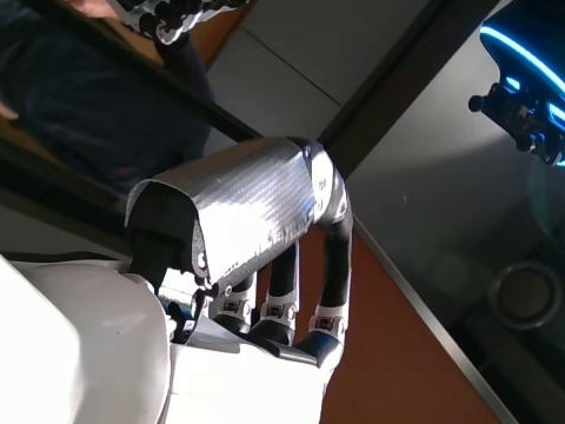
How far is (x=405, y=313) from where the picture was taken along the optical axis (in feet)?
1.804

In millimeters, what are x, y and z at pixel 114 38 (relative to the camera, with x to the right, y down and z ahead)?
(-247, -255, 665)

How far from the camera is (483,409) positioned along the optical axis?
422 mm

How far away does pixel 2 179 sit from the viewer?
716mm

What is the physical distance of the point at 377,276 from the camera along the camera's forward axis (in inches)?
24.21

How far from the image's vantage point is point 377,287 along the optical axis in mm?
611

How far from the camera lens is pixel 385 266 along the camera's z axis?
0.604 meters

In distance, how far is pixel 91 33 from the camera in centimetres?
64.8

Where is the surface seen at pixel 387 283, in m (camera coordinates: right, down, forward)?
(0.133, 0.090, 0.590)

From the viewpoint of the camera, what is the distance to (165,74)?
0.706 meters

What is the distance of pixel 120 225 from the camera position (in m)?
0.823
